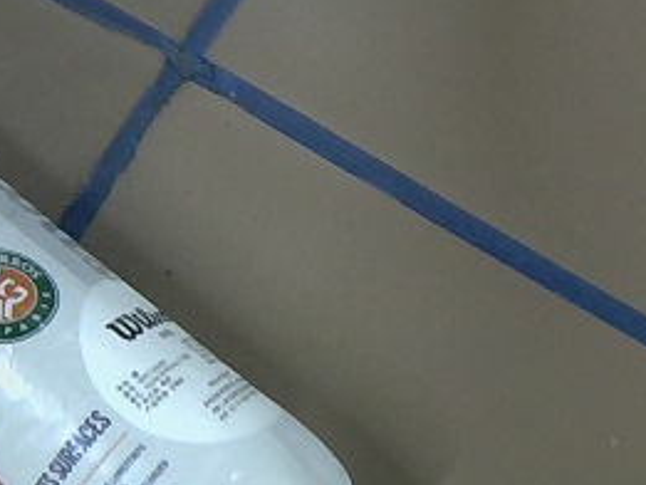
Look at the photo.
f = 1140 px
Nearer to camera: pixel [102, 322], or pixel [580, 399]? pixel [102, 322]
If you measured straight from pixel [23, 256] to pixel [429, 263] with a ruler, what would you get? 14.0 cm
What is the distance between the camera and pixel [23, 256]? 35.3 cm
